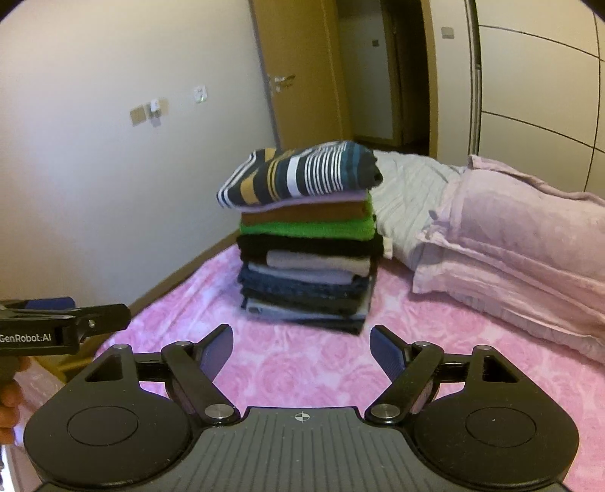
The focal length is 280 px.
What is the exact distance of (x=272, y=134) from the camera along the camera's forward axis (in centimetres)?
179.4

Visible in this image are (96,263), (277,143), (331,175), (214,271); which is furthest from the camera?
(277,143)

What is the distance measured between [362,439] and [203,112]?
1702 mm

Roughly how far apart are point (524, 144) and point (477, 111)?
15.68 inches

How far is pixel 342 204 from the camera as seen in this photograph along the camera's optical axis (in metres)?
0.495

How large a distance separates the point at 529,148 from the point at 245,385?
2.088 m

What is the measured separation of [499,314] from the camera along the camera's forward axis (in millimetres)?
565

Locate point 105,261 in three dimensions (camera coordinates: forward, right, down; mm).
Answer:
(1220, -1070, -4)

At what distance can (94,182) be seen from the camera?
1054 mm

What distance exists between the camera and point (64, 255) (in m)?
1.015

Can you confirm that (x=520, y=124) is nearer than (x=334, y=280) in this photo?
No

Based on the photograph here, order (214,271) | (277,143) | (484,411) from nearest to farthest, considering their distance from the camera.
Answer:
(484,411)
(214,271)
(277,143)

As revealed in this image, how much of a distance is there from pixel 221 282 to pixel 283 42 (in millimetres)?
1609

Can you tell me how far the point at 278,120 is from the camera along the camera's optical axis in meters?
1.674

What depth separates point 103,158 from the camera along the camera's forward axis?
3.435ft

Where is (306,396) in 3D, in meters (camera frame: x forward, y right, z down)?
(0.520, 0.000, 0.268)

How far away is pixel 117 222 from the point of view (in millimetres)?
1226

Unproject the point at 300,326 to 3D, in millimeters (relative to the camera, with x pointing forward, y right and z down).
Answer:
(670, -14, 156)

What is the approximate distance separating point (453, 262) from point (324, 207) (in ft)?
1.113

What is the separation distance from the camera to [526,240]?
47.4 cm

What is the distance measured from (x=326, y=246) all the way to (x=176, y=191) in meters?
1.251

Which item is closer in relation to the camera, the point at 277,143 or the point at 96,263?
the point at 96,263

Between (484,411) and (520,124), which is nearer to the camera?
(484,411)
